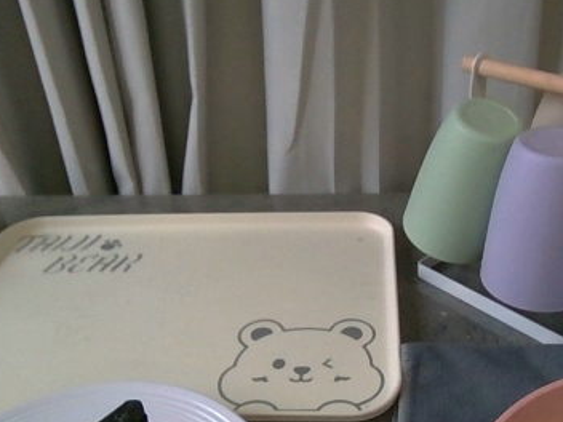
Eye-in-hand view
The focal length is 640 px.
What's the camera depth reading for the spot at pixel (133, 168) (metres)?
0.729 m

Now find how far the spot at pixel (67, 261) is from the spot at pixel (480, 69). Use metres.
0.403 m

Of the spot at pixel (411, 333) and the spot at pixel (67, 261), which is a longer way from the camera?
the spot at pixel (67, 261)

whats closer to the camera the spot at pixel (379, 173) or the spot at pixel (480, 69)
the spot at pixel (480, 69)

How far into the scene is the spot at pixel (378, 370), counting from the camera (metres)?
0.439 m

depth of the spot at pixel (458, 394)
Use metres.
0.396 m

